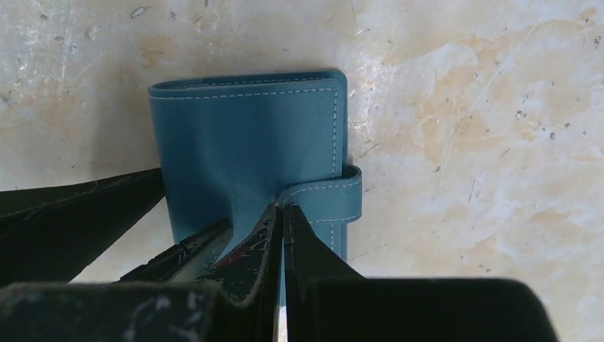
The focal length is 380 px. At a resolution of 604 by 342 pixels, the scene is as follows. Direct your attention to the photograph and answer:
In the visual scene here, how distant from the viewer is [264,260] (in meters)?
0.089

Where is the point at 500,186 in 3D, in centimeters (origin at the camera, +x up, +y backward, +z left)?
(-0.7, -18.3, -9.5)

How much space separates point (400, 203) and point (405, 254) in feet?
0.098

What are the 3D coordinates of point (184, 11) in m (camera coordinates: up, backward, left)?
(0.061, -0.141, 0.045)

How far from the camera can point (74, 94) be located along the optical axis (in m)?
0.150

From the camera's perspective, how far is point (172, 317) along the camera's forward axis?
3.2 cm

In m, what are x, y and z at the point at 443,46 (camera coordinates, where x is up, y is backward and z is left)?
(0.051, -0.154, -0.058)

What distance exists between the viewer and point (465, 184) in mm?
181

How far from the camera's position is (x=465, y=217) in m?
0.188

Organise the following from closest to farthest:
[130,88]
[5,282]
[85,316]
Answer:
[85,316] → [5,282] → [130,88]

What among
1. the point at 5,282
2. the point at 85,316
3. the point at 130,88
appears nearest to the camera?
the point at 85,316

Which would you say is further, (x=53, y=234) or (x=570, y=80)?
(x=570, y=80)

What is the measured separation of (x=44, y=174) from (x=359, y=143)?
0.456 ft

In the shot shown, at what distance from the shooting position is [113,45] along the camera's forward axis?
0.472 ft

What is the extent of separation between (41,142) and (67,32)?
0.160 ft

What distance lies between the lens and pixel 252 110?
142 millimetres

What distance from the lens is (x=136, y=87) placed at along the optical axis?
0.495 ft

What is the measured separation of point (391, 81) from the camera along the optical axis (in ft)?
0.520

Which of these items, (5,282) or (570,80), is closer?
(5,282)

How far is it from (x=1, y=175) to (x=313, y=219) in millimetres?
137

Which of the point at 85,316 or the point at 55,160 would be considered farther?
the point at 55,160

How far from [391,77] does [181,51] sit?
0.086 meters

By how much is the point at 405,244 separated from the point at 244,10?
13.2cm
